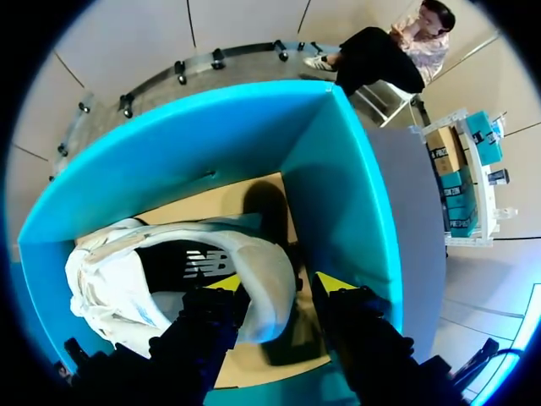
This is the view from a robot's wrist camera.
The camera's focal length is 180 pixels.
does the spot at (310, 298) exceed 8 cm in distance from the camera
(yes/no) yes
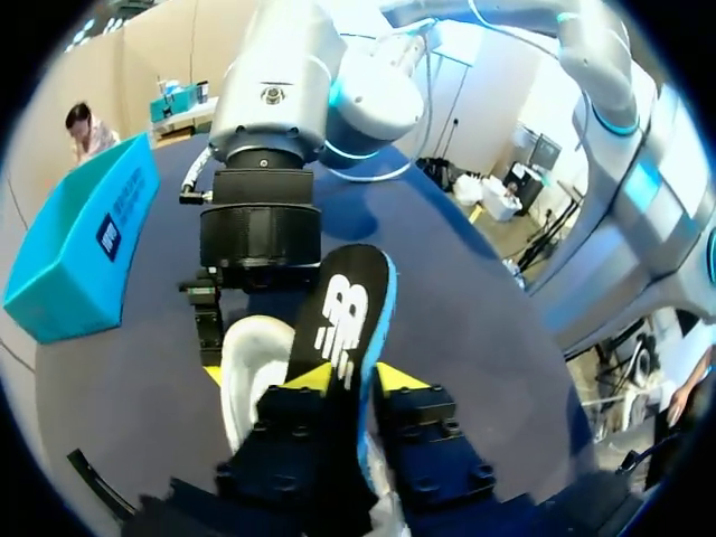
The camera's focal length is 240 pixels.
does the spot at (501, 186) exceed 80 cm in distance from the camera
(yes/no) yes
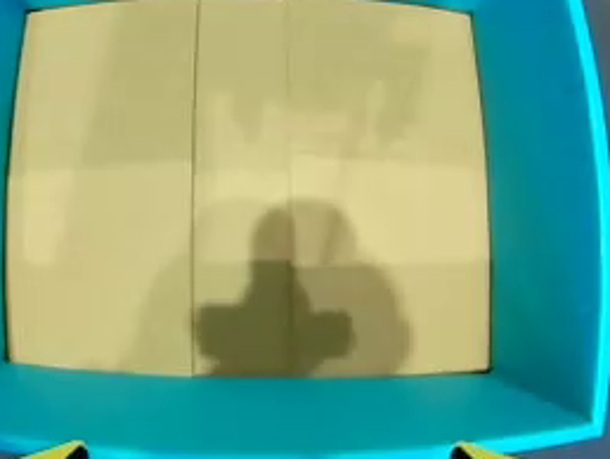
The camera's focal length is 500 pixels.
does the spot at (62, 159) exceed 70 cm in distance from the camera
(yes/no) no
